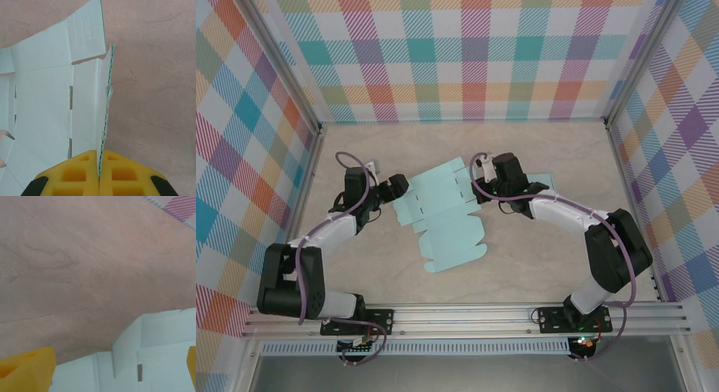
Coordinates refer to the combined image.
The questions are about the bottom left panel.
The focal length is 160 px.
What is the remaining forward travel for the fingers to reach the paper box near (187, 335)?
~6.1 cm
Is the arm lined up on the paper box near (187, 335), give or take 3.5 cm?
No
